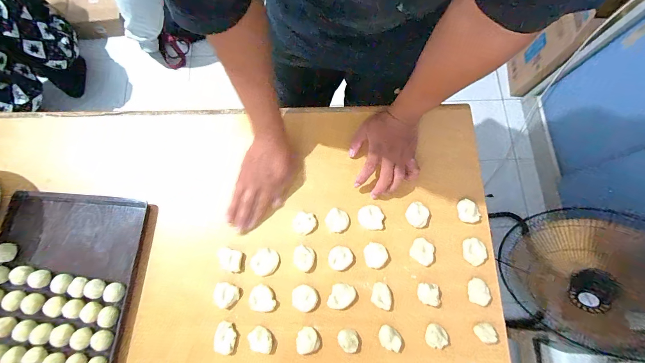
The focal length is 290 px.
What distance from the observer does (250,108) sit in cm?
47.7

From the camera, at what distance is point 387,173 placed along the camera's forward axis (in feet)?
1.641

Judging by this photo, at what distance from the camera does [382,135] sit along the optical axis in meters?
0.508

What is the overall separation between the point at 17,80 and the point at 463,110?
1.478 metres

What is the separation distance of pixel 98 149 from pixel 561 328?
5.248 feet

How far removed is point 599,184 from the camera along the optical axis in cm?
105.6

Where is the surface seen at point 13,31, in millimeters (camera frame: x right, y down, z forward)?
(-1043, -508, 984)

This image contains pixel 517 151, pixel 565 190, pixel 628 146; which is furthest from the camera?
pixel 517 151

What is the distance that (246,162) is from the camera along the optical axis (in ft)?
1.657

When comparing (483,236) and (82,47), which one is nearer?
(483,236)

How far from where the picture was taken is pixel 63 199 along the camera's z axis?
0.528m

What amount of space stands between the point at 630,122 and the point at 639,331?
27.21 inches

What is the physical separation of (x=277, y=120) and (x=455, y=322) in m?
0.446

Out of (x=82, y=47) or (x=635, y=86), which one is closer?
(x=635, y=86)

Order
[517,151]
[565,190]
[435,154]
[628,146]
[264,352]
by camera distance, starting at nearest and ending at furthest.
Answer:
[264,352] → [435,154] → [628,146] → [565,190] → [517,151]

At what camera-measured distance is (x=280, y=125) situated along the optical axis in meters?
0.500

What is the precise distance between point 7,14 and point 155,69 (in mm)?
513

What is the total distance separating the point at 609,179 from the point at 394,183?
1043mm

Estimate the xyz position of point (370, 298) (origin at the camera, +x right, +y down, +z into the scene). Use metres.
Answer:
(0.080, 0.193, 0.481)

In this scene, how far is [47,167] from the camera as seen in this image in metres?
0.563

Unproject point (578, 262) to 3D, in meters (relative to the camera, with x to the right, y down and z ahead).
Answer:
(0.809, 0.256, 0.922)

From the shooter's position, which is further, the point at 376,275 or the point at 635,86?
the point at 635,86

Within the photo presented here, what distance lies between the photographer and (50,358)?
17.86 inches
